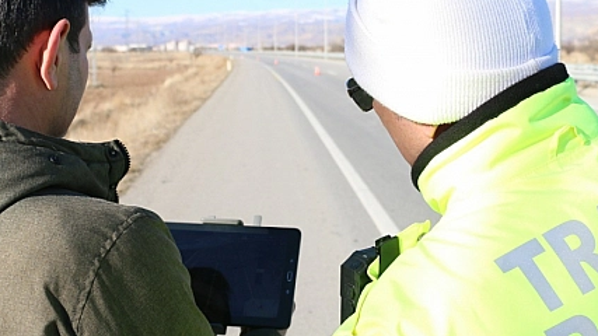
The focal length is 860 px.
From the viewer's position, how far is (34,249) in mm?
1430

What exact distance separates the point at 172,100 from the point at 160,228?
2581 cm

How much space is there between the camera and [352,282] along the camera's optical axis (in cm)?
166

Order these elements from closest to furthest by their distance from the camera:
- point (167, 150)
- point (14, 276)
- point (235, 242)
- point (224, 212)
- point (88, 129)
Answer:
point (14, 276), point (235, 242), point (224, 212), point (167, 150), point (88, 129)

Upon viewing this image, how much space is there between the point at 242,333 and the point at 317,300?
12.6ft

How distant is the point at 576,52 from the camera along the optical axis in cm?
7199

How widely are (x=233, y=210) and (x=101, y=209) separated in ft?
24.2

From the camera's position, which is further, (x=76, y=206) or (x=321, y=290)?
(x=321, y=290)

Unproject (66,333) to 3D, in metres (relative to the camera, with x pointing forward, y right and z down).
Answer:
(1.44, -0.39, 0.28)

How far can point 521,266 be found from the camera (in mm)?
1196

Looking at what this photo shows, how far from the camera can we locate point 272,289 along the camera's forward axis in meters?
2.10

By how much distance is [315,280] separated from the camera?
635 centimetres

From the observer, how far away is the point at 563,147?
1377mm

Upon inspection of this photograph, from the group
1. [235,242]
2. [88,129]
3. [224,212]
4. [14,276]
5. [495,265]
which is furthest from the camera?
[88,129]

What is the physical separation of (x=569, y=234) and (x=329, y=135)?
14.9 meters

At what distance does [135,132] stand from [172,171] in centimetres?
542

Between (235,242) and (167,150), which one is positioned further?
(167,150)

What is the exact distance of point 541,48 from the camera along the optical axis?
143 centimetres

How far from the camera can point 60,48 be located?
5.70ft

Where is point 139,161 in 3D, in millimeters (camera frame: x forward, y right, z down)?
(12698, -2371, -93)

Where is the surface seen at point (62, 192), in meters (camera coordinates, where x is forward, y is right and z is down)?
(1.56, -0.43, 0.04)

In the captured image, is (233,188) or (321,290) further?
(233,188)

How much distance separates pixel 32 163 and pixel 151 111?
20550 mm
